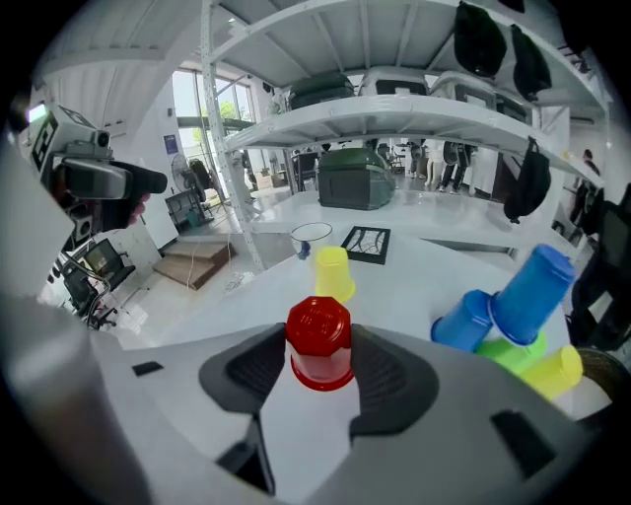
Of pixel [246, 266] and the red cup at pixel [320, 344], the one farther from the camera is pixel [246, 266].
Looking through the camera, pixel [258, 322] is about 22.9 centimeters away.
Relative to the camera, pixel [361, 354] sits at a depth of 8.0 centimeters.
Between pixel [327, 303] and pixel [433, 178], the more distant from the lens is pixel [433, 178].
